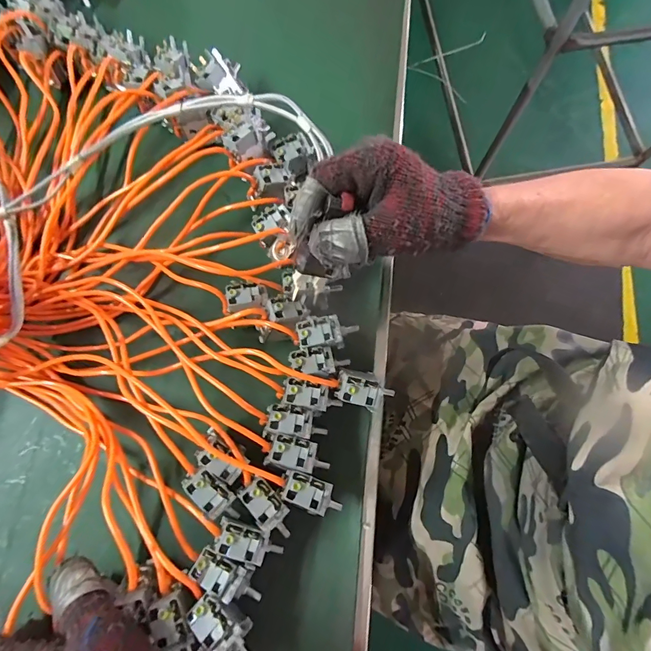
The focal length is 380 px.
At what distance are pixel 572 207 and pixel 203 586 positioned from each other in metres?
0.415

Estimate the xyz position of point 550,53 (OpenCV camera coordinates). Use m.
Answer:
(0.421, -0.510, 0.707)

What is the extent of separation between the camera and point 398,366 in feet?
1.564

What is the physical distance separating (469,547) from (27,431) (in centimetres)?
43.1

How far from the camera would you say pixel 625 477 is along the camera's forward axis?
223mm

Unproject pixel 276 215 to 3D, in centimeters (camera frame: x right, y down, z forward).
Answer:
(-4.7, -10.5, 36.1)

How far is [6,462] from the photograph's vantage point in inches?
13.75

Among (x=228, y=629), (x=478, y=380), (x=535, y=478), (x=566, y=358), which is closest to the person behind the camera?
(x=228, y=629)

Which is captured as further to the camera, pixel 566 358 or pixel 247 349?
pixel 566 358

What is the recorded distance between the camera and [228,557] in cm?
28.8

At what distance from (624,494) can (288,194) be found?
13.47 inches

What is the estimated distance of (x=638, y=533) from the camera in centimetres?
21.2

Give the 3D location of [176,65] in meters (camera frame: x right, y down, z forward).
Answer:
(-0.156, -0.272, 0.395)

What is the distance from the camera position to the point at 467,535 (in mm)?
363

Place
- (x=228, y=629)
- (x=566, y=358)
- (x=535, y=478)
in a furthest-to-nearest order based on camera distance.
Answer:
(x=566, y=358) → (x=535, y=478) → (x=228, y=629)

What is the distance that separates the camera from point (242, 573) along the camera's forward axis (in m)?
0.293

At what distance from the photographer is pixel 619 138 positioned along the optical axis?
4.268 ft

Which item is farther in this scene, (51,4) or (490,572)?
(51,4)

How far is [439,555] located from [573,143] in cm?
150.4

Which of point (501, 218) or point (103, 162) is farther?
point (103, 162)

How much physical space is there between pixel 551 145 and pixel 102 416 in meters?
1.585

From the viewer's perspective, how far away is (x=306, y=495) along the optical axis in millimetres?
302

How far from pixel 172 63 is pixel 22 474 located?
16.93 inches
